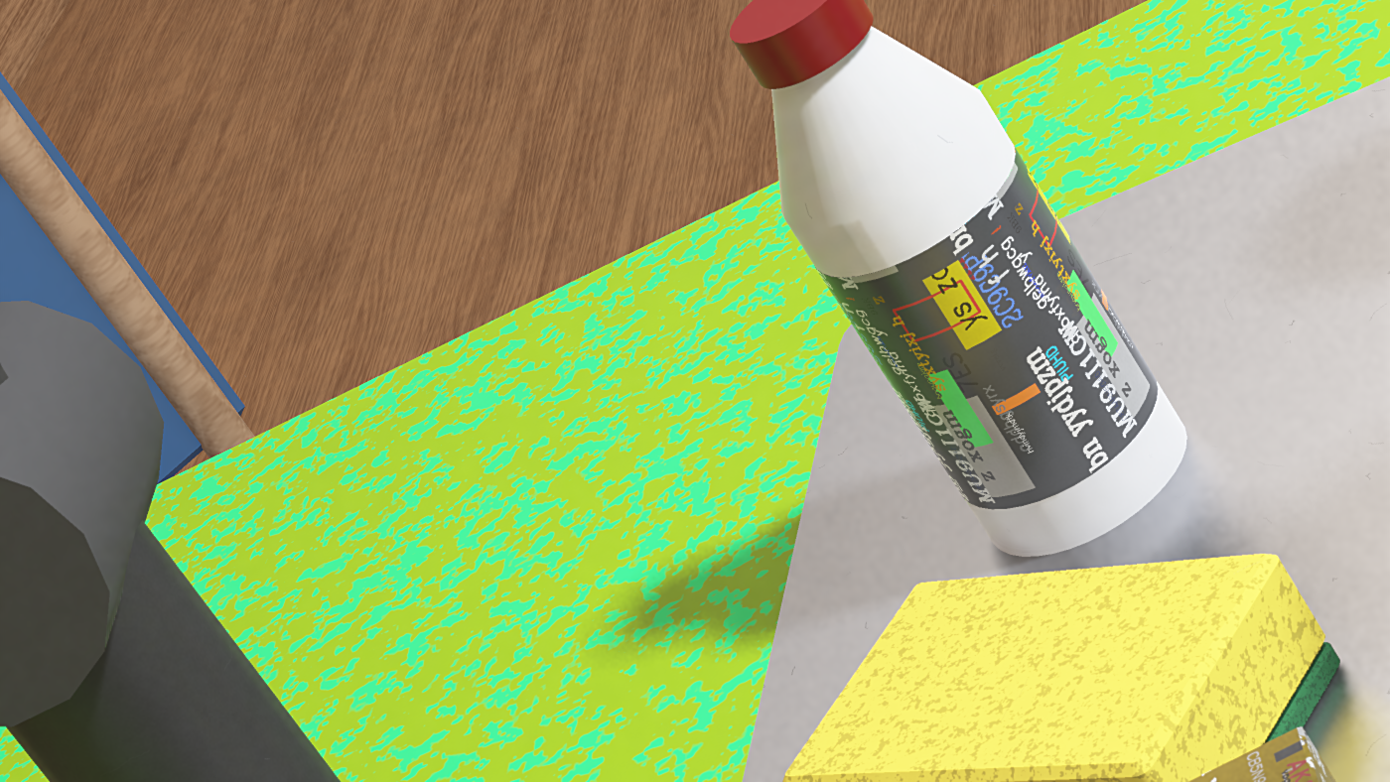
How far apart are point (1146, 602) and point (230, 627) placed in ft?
1.313

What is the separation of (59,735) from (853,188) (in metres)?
0.214

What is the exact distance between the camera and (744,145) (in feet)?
12.320

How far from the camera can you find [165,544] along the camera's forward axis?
1.224m

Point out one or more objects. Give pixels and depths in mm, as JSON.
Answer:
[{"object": "bottle", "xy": [959, 279], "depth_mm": 887}]

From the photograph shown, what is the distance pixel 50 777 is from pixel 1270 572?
260 mm

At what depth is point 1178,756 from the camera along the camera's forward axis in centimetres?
77.9

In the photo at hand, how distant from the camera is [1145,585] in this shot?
826mm

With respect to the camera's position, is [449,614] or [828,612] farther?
[449,614]

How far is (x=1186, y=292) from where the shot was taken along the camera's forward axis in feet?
3.253

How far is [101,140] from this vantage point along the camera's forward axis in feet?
16.090

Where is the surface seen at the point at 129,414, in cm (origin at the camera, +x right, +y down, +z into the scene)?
(-11.8, 0.5, 82.2)

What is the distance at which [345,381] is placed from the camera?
381.9 cm

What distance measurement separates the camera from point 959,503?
3.171 feet

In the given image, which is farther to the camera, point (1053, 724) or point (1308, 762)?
point (1053, 724)

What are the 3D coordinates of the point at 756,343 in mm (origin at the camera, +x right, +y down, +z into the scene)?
(17, -13, 1109)

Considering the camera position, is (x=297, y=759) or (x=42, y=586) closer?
(x=42, y=586)

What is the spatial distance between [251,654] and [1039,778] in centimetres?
38.6
